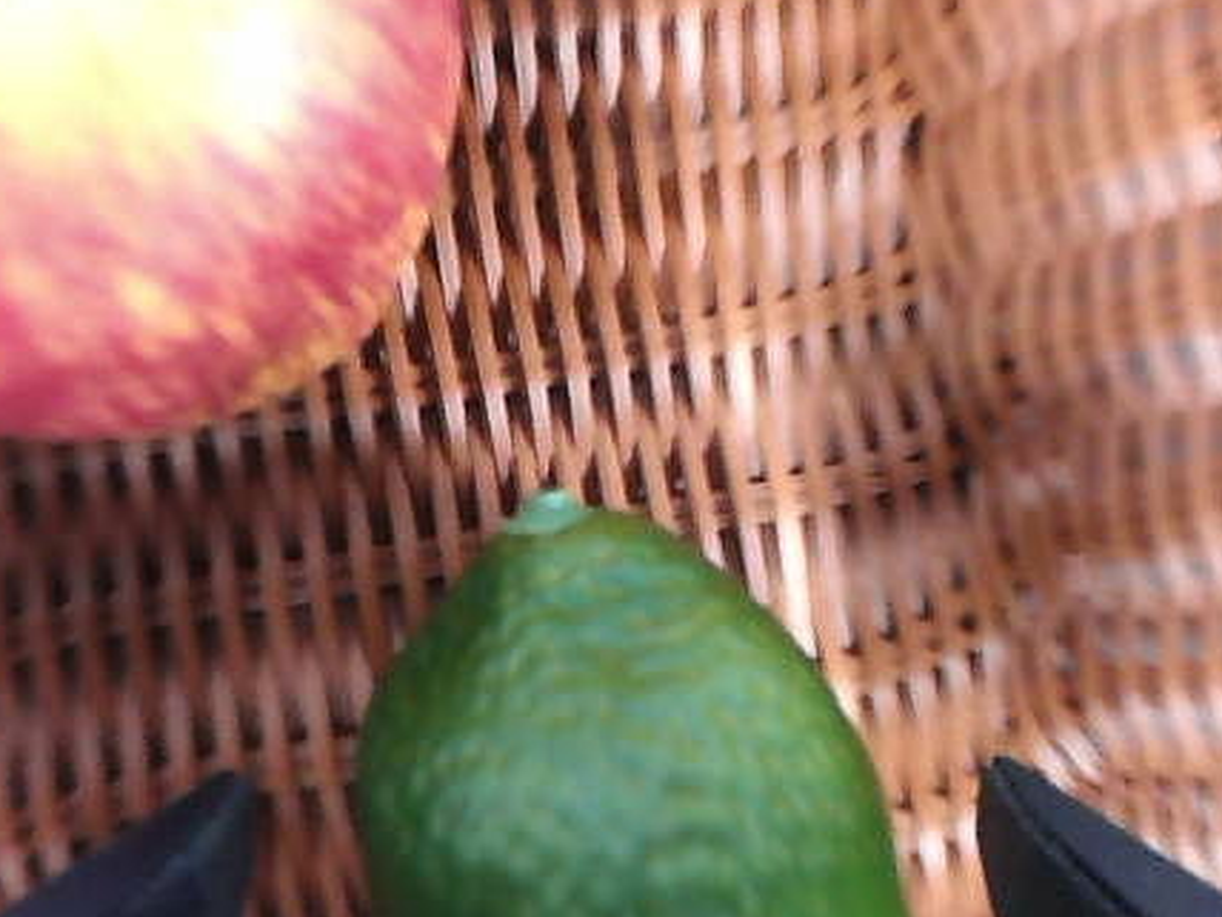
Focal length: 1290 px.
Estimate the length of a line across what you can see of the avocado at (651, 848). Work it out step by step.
Physical size ≈ 4.9 cm
Endpoints: (371, 896), (884, 809)
Size in the image = sqrt((884 - 371)^2 + (896 - 809)^2) = 520 px
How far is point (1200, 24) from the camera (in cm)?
13.3
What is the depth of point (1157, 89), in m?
0.139
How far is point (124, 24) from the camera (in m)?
0.094
